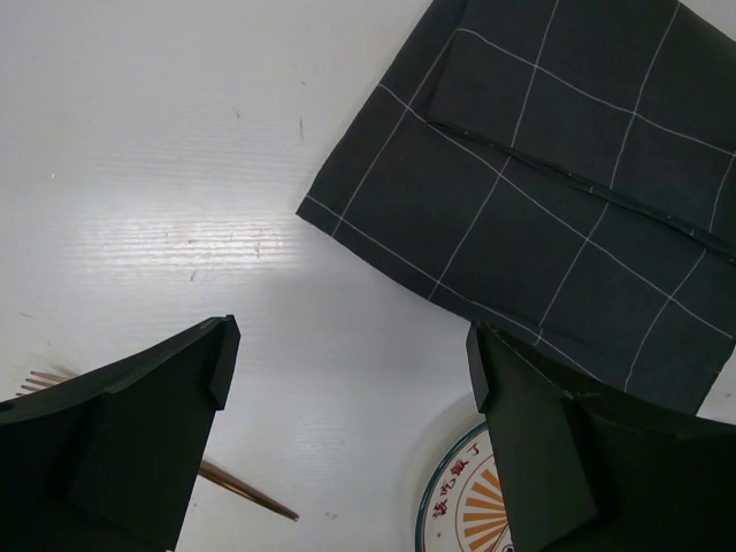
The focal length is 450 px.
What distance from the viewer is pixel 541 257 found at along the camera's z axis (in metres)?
0.345

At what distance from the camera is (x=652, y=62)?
349 mm

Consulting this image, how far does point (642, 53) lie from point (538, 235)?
16.5cm

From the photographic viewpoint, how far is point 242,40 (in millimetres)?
315

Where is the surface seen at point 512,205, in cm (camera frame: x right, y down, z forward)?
(10.9, -5.7, 34.2)

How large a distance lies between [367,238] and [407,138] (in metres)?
0.079

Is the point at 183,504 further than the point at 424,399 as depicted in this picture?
No

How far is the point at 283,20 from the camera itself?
317mm

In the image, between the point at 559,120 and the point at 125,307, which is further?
the point at 559,120

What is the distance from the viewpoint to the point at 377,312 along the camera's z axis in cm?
34.2

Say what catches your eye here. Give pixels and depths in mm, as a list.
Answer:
- cloth (552, 196): 345 mm

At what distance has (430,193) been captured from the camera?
0.336m

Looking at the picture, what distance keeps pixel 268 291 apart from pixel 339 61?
0.572ft

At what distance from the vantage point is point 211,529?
0.339m

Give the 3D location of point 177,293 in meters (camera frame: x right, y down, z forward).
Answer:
(-0.137, 0.010, 0.324)

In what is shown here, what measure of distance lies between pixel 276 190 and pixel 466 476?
0.878 feet

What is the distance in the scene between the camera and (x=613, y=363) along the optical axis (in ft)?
1.168

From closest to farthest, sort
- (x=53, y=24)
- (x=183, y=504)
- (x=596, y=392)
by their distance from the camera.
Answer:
(x=596, y=392) → (x=183, y=504) → (x=53, y=24)
